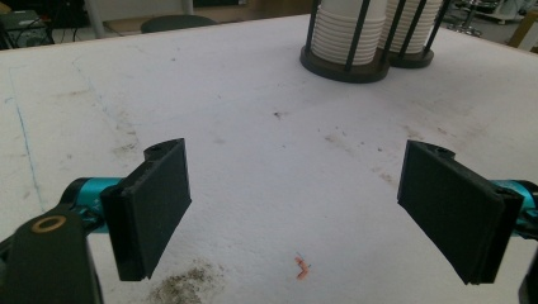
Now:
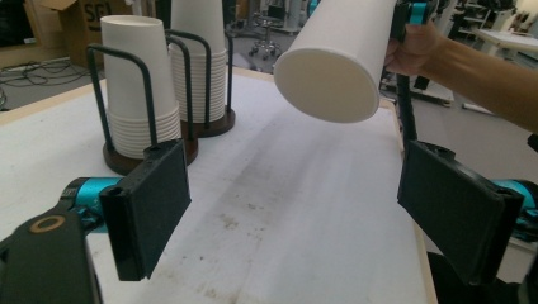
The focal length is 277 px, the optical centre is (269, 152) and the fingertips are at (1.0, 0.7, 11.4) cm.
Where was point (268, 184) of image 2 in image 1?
[465, 119]
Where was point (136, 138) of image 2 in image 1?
[338, 39]
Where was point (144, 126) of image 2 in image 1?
[351, 25]
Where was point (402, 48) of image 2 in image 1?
out of view
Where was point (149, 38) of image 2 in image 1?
out of view
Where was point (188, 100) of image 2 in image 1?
[393, 25]
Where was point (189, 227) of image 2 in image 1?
[371, 125]
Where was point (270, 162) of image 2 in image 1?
[471, 104]
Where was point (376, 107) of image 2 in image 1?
out of view
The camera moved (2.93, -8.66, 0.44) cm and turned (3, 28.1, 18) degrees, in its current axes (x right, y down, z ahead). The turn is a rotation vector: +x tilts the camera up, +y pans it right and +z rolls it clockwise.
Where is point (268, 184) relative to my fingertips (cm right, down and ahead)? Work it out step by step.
Match in image 1: (465, 119)
Lens distortion: small
With the camera's turn undone = (465, 119) rotated by (-3, -28.1, -18) degrees = (292, 109)
Parallax in y = 109 − 184 = -75 px
Pixels from centre = 109 − 152 = -43 px
Depth = (focal length × move down − pixels from centre × move ahead) ÷ parallax = (277 × (-8.66) − (-43) × 0.44) ÷ (-75) = (-2398.82 − (-18.92)) ÷ (-75) = -2379.9 ÷ (-75) = 31.7 cm
Right of the camera = (x − centre x) × depth ÷ focal length = (268 − 269) × 31.7 ÷ 277 = -0.1 cm
Down from the camera = (y − centre y) × depth ÷ focal length = (184 − 152) × 31.7 ÷ 277 = 3.7 cm
From the fingertips = (right, down, depth) − fingertips = (-0.1, 3.7, 31.7) − (1.0, 0.7, 11.4) = (-1.1, 3.0, 20.3) cm
Between the fingers? no
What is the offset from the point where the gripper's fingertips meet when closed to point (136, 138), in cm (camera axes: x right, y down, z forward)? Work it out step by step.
Match in image 1: (338, 39)
Lens distortion: small
With the camera's turn undone = (338, 39) rotated by (-3, -28.1, -18) degrees = (165, 58)
Parallax in y = 58 − 138 = -80 px
Pixels from centre = 58 − 152 = -94 px
Depth = (focal length × move down − pixels from centre × move ahead) ÷ parallax = (277 × (-8.66) − (-94) × 0.44) ÷ (-80) = (-2398.82 − (-41.36)) ÷ (-80) = -2357.46 ÷ (-80) = 29.5 cm
Right of the camera = (x − centre x) × depth ÷ focal length = (136 − 269) × 29.5 ÷ 277 = -14.2 cm
Down from the camera = (y − centre y) × depth ÷ focal length = (138 − 152) × 29.5 ÷ 277 = -1.5 cm
From the fingertips = (right, down, depth) − fingertips = (-14.2, -1.5, 29.5) − (1.0, 0.7, 11.4) = (-15.2, -2.2, 18.1) cm
Between the fingers? no
